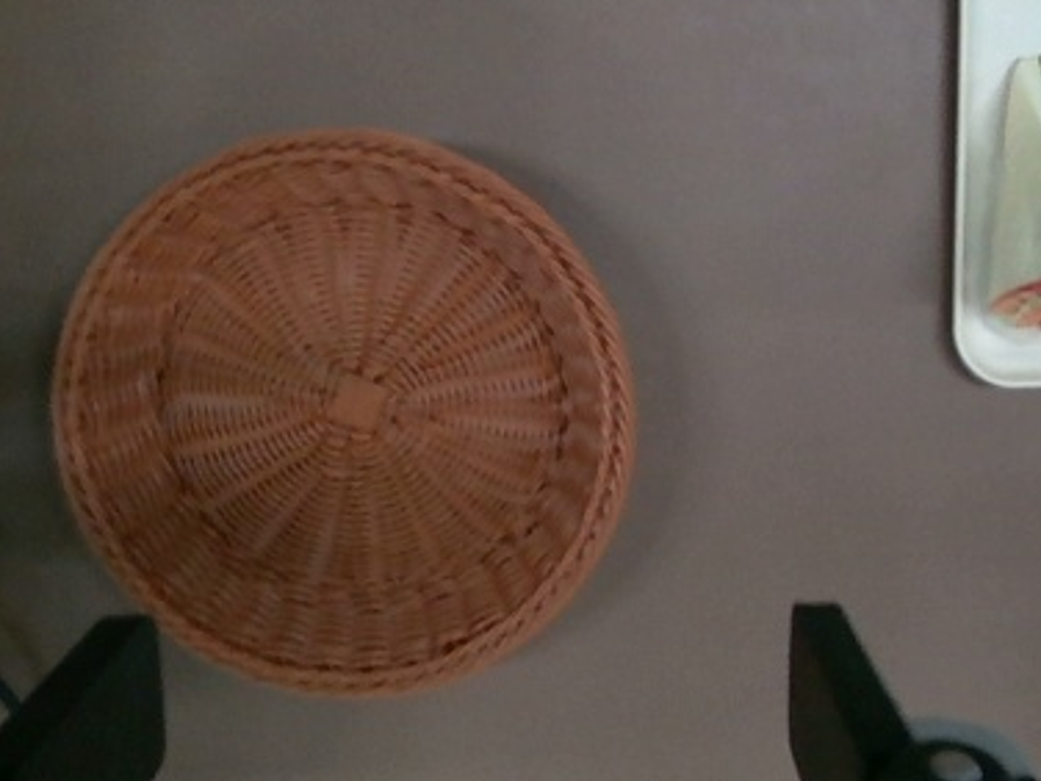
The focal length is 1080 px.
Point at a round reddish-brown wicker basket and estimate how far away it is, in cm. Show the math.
Pixel: (344, 405)
Opposite edges: (141, 207), (550, 617)
Size in pixels = √((550 − 141)² + (617 − 207)²) = 579 px
True size ≈ 29.0 cm
Depth = focal length × true size ÷ size in pixels = 1080 × 29.0 ÷ 579 = 54.1 cm
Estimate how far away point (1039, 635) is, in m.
0.62
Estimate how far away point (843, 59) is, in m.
0.58
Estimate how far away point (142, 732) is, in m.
0.14
